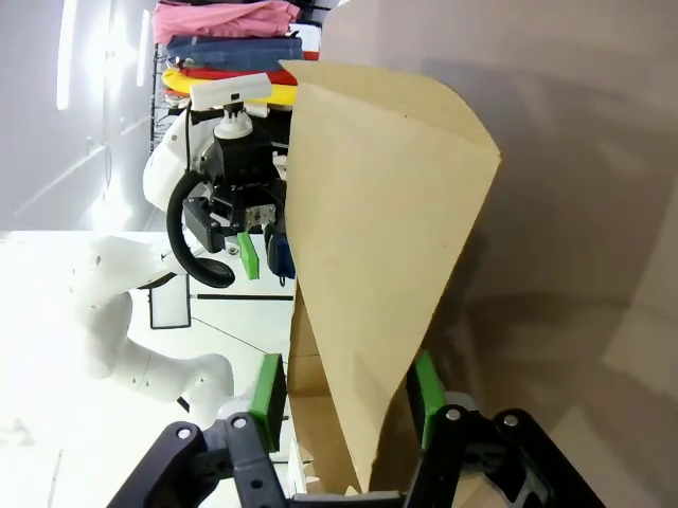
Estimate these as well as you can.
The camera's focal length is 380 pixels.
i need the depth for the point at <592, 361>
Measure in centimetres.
13.8 centimetres
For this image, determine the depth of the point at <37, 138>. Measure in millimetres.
2063 millimetres
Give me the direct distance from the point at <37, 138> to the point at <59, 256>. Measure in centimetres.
125.0 centimetres
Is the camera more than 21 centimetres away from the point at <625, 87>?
no
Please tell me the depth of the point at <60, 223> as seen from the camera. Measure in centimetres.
260.2 centimetres
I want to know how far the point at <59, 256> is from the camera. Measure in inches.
62.9 inches
